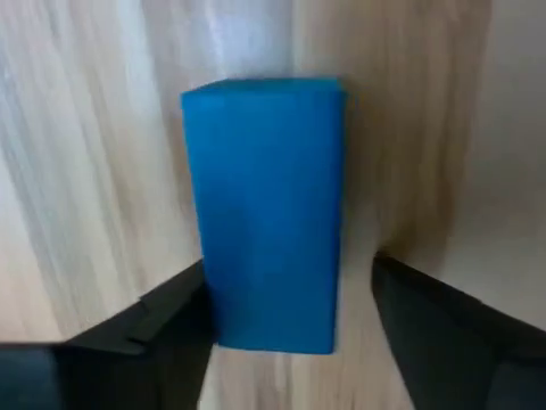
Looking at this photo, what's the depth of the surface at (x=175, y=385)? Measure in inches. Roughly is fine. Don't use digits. Three inches.
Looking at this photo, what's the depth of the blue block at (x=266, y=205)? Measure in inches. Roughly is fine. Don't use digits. Three inches.
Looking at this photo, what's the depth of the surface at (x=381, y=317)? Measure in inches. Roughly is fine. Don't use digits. Four inches.
